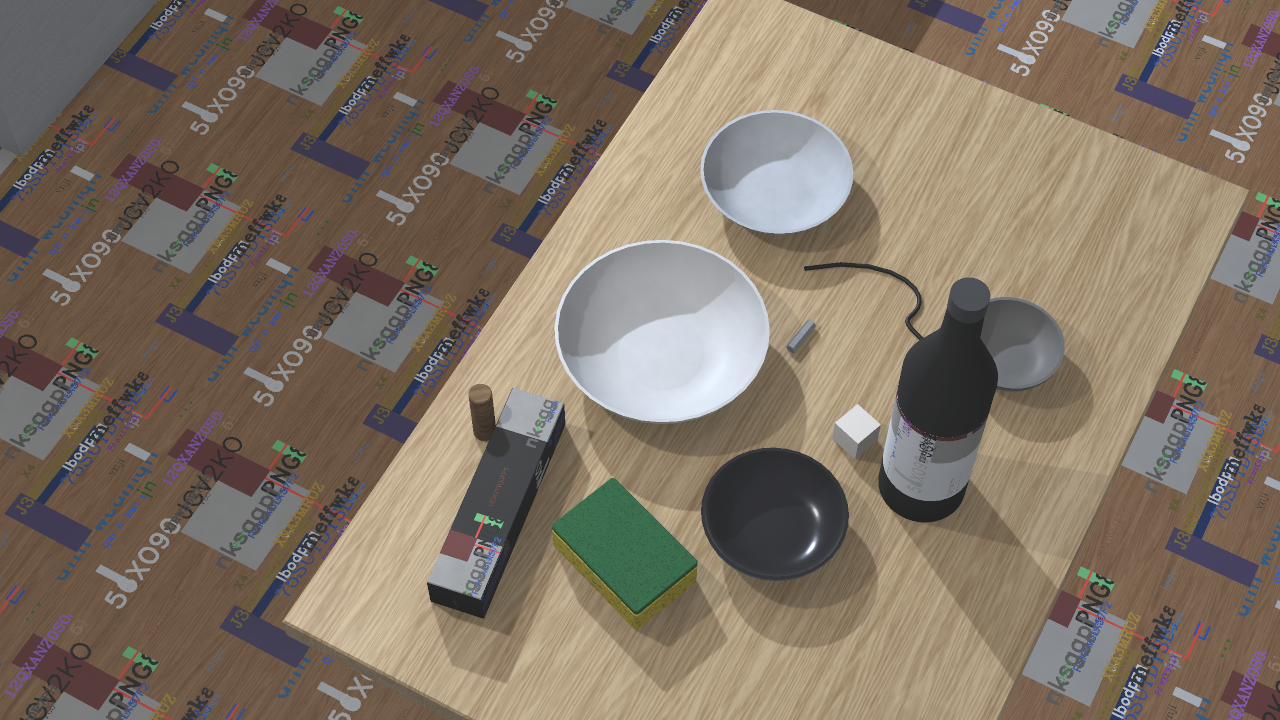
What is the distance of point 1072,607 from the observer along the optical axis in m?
2.63

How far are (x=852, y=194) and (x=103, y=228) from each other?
1362 millimetres

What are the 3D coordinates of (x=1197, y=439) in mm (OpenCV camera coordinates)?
(741, 106, 2762)

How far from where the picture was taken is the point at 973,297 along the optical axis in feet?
5.07

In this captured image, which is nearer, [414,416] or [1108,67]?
[414,416]

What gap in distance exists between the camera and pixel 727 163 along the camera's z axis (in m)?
1.97

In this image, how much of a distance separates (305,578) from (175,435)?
282 millimetres

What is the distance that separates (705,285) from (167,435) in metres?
1.12

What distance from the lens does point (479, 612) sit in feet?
5.67

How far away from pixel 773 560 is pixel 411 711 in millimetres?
928

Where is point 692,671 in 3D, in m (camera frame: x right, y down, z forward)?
(0.043, 0.257, 1.712)

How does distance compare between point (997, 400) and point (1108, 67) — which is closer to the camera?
point (997, 400)

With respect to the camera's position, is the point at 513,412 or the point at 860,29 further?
the point at 860,29

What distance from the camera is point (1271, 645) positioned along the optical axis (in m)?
2.61

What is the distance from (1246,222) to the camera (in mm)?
2945

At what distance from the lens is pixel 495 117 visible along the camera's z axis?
3.04m

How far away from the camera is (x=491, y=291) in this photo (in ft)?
9.45
